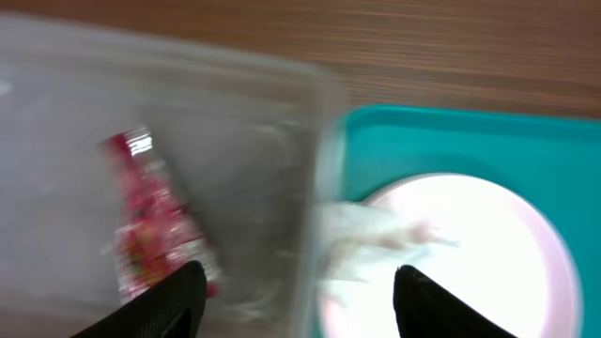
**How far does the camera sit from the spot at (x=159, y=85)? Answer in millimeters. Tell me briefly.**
251 mm from the camera.

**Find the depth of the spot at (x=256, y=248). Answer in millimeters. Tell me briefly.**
It's 248 mm away.

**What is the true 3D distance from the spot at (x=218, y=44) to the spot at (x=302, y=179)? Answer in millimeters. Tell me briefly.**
My estimate is 135 mm.

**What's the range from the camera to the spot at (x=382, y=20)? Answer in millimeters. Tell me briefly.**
The depth is 256 mm.

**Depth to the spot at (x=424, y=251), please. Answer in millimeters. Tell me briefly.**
244 mm or so.

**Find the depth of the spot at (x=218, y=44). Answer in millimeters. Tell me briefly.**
The depth is 256 mm.

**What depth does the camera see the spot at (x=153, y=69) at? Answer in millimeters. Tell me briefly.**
253 mm.

